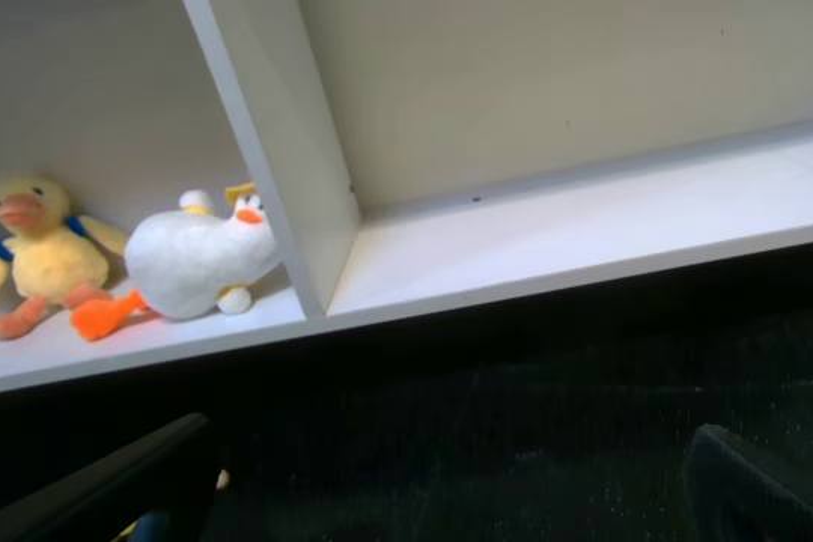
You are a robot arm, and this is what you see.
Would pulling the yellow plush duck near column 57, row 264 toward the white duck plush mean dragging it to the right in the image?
Yes

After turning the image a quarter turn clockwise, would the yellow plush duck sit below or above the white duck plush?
Above

